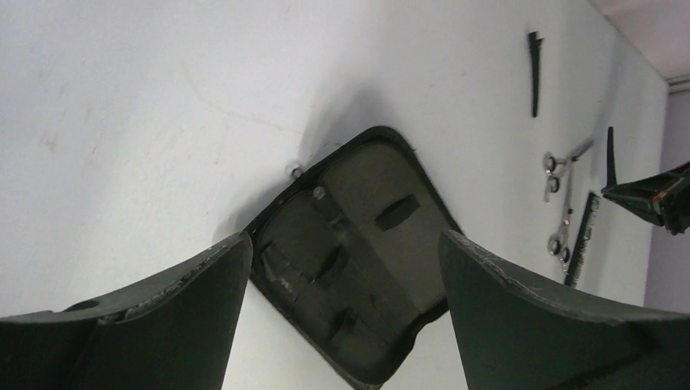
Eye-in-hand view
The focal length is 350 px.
In the direction the gripper is pointing, how far off is the black case at (346, 271) (mm)? Roughly is fine.
Answer:
78
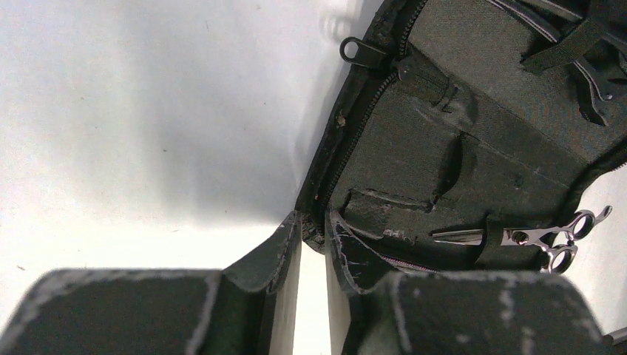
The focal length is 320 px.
In the direction the gripper is pointing, how far off is the silver scissors at (519, 237) (mm)? Roughly is fine.
Answer:
23
